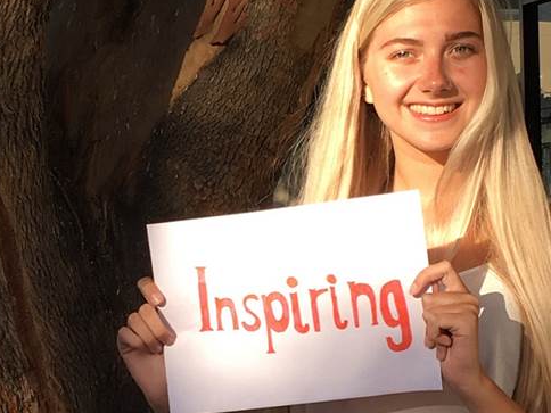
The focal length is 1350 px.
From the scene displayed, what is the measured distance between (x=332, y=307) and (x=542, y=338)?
34 cm

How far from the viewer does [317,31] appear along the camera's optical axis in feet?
11.5

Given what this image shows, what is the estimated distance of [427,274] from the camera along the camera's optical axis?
2.07m

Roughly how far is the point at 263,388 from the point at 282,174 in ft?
4.56

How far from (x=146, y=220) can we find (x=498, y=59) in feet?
5.25

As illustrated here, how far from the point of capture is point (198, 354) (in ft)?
7.45

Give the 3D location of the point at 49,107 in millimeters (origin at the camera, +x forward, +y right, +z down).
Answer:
(3529, -594, -261)

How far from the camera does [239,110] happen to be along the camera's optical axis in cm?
349

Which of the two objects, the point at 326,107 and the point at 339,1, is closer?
the point at 326,107

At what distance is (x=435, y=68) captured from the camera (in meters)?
2.18

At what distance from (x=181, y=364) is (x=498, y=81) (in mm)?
704

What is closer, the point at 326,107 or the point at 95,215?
the point at 326,107

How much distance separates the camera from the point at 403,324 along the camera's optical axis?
2.13m

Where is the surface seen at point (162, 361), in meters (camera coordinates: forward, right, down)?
(2.29, -0.19, 0.26)

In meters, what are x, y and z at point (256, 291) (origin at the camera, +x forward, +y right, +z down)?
(2.23, -0.03, 0.14)

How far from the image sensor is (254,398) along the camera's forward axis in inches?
88.4

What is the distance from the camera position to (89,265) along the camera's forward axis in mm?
3505

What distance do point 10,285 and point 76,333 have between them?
0.91ft

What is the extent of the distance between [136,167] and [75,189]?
17 cm

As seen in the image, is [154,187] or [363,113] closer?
[363,113]

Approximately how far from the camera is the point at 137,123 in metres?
3.58
